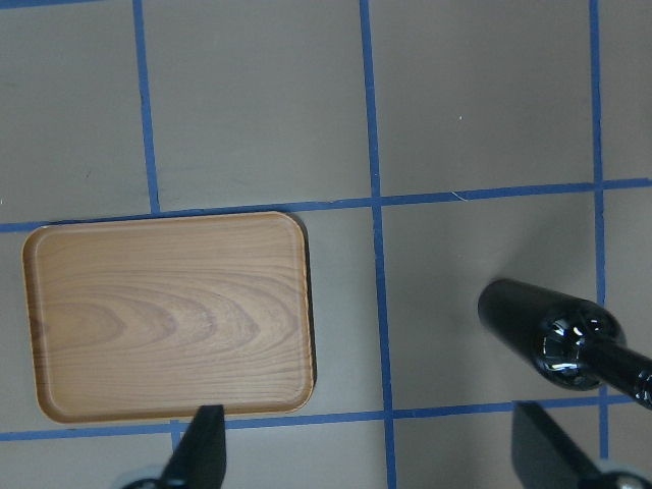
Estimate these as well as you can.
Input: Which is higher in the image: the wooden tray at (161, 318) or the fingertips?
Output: The wooden tray at (161, 318).
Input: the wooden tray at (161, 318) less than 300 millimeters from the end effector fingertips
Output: Nope.
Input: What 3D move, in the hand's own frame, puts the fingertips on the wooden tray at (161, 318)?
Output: 202 millimeters to the left, 65 millimeters down and 362 millimeters forward.
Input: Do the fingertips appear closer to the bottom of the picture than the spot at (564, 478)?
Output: Nope.
